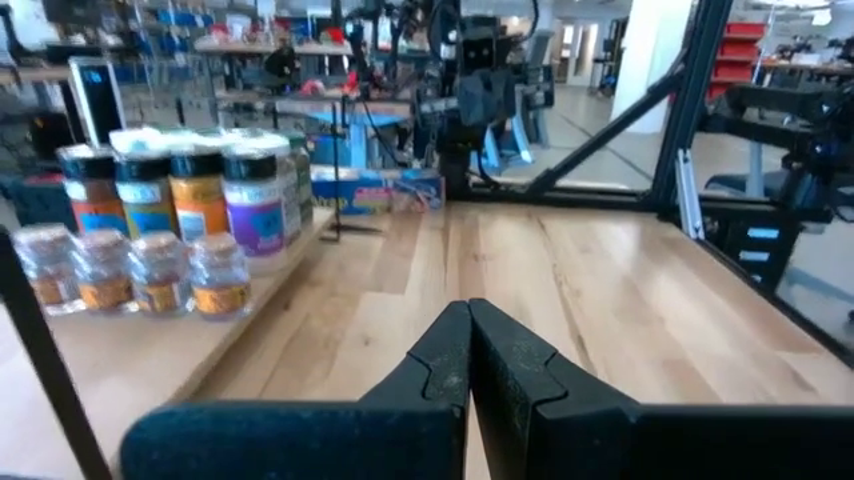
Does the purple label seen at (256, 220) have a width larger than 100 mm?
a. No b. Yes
a. No

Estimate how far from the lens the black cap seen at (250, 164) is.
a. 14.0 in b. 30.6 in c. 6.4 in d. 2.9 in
a. 14.0 in

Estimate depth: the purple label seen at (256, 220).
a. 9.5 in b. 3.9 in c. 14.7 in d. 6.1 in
c. 14.7 in

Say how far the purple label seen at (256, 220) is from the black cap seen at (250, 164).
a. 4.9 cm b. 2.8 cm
a. 4.9 cm

